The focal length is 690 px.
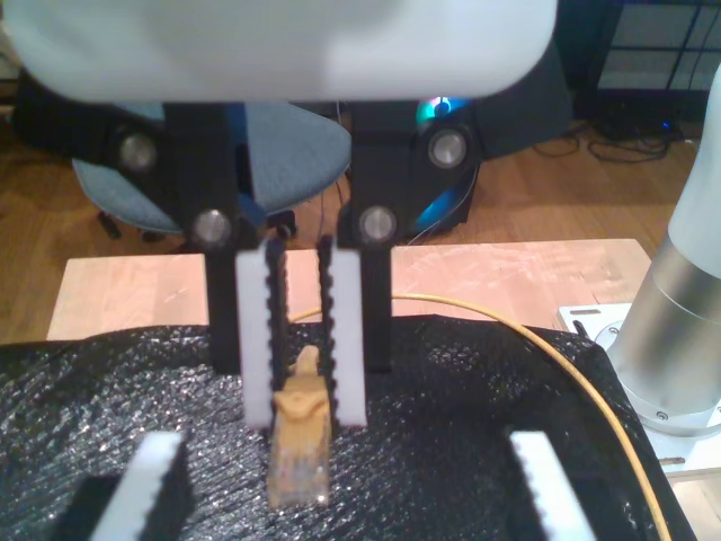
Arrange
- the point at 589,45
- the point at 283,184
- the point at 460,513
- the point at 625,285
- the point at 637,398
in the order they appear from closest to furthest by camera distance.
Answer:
the point at 460,513 → the point at 637,398 → the point at 625,285 → the point at 283,184 → the point at 589,45

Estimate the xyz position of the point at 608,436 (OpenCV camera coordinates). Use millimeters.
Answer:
(167, 109, 467)

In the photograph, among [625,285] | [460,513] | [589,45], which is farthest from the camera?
[589,45]

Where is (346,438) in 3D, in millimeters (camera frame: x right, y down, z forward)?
(-10, 105, 444)

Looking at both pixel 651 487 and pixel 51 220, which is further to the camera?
pixel 51 220

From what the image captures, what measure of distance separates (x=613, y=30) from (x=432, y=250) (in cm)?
205.4

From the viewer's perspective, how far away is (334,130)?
1.44 metres

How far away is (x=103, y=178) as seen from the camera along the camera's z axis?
48.75 inches

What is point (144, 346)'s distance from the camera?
48.4 centimetres

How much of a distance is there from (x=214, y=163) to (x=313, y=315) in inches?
18.75

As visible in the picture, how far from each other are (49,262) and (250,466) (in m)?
1.60

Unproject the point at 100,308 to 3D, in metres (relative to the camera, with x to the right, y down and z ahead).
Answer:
(-0.237, 0.030, 0.628)

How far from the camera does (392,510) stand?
411 mm

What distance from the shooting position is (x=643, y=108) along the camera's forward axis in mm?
2654

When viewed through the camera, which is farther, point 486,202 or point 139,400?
point 486,202

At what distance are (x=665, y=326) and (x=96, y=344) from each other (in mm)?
420

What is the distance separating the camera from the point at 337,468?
428mm

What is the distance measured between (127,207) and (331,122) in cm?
48.2

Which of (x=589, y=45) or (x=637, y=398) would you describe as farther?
(x=589, y=45)

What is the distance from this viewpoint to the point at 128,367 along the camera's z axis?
0.47m

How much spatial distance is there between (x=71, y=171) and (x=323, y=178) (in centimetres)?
115.3

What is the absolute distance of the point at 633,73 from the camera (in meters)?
2.56

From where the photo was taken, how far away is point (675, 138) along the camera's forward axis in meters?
2.57
